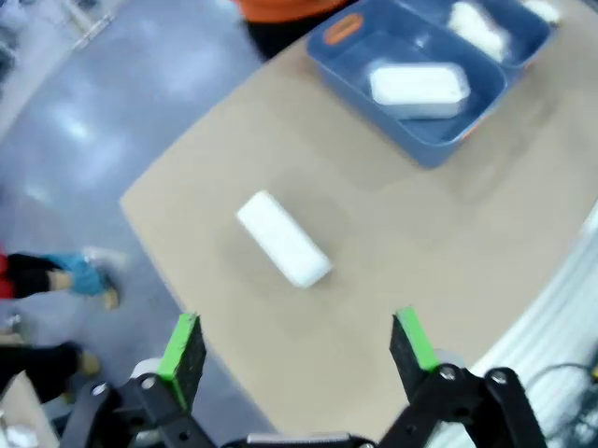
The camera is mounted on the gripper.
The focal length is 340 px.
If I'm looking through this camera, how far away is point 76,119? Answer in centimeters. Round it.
Looks like 204 centimeters.

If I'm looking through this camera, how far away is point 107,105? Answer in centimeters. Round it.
Looks like 198 centimeters.

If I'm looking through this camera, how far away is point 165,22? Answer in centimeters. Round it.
Looks like 206 centimeters.

